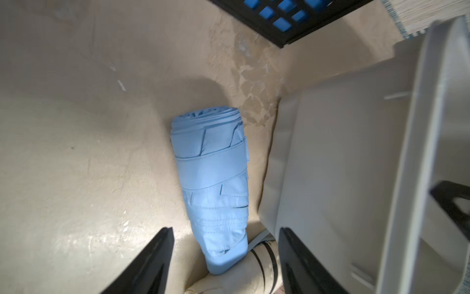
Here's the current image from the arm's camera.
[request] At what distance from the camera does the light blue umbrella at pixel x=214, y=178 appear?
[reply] ~14.5 cm
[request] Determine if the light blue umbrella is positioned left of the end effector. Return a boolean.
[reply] true
